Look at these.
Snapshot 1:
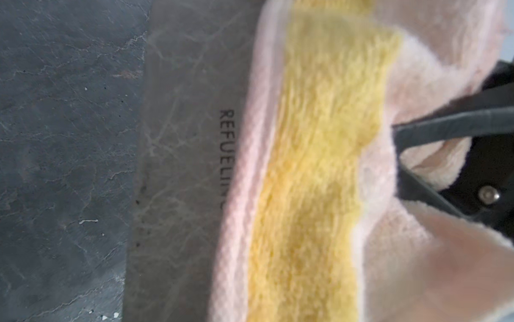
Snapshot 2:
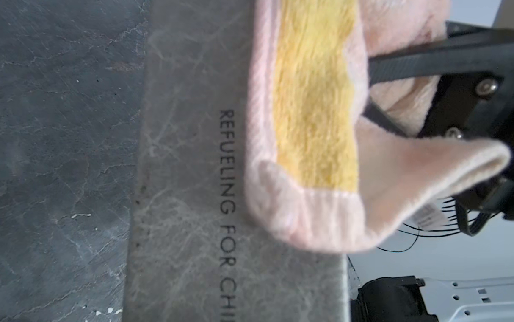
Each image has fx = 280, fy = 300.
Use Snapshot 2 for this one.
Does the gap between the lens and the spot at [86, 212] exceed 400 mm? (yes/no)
No.
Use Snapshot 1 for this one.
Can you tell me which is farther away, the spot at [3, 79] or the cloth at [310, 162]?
The spot at [3, 79].
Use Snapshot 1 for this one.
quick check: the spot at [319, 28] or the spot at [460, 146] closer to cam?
The spot at [319, 28].
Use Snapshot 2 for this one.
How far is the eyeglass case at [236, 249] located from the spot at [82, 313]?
168 mm.
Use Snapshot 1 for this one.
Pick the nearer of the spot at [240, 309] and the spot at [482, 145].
The spot at [240, 309].
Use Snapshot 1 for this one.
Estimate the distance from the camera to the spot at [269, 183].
62 mm.
